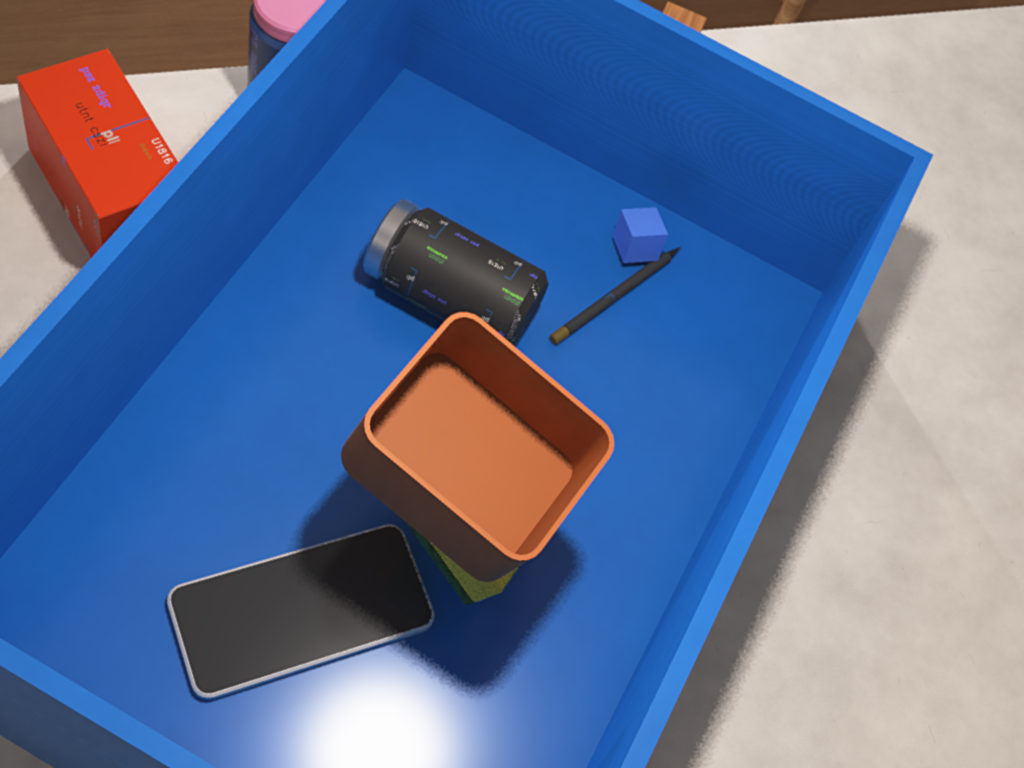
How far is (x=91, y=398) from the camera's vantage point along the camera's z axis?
858 millimetres

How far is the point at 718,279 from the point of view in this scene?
1.067 m

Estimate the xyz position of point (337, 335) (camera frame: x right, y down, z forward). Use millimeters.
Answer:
(-124, -34, 979)

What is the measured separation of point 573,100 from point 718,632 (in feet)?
1.355

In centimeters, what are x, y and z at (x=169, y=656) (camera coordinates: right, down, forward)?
(-20.9, 16.7, 84.4)

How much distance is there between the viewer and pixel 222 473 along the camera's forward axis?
2.988 feet

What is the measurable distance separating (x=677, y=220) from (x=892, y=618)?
34.7cm

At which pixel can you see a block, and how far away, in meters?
(639,235), 1.026 meters

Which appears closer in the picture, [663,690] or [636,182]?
[663,690]

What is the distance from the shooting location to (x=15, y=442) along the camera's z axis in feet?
2.578

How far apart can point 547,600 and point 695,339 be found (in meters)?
0.245

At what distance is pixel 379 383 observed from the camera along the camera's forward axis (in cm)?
96.6

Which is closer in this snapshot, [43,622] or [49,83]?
[43,622]

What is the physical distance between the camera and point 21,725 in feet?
2.464

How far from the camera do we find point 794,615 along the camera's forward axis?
0.940 meters

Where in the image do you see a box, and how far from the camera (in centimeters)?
(93, 142), 93.0 centimeters

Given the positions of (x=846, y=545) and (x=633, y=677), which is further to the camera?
(x=846, y=545)

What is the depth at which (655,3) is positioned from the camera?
2.396 m

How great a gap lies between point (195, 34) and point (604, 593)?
153.4cm
